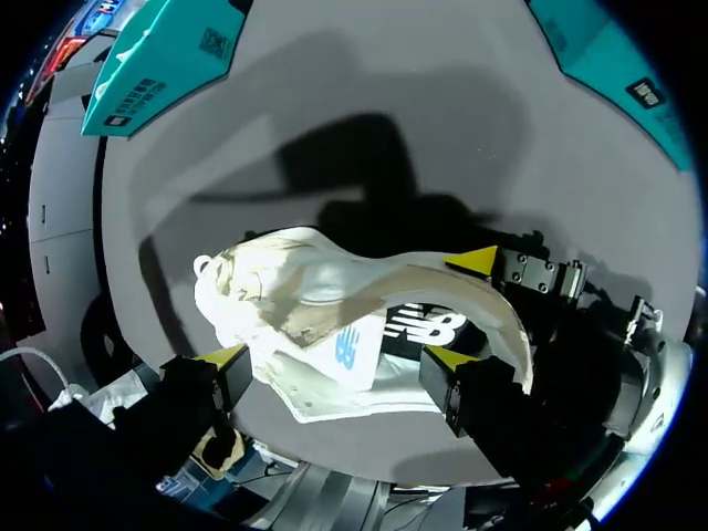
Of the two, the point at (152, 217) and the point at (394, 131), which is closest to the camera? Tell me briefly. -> The point at (394, 131), it seems.
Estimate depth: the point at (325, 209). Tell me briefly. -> About 0.203 m from the camera.
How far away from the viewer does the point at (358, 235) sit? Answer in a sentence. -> I'd say 0.199 m.
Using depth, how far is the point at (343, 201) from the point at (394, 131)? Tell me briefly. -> ~0.076 m
